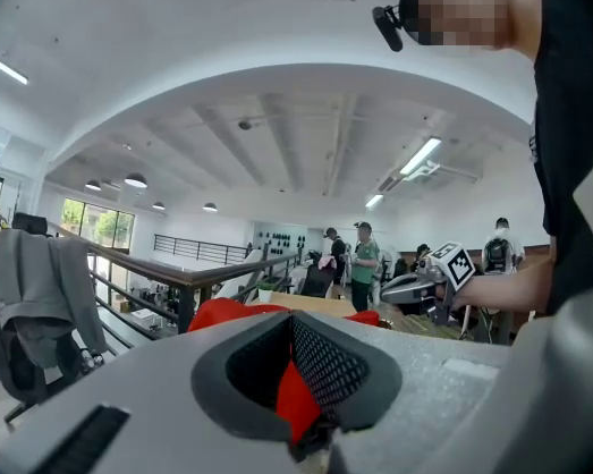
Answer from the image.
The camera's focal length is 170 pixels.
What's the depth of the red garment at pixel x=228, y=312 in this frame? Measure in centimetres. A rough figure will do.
22cm
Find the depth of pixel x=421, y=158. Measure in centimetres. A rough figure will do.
241cm
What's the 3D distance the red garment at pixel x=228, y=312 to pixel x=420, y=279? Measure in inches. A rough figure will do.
15in
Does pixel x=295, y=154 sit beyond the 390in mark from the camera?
no
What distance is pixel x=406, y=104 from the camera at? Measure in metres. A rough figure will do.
2.02m
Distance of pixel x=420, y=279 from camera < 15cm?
no
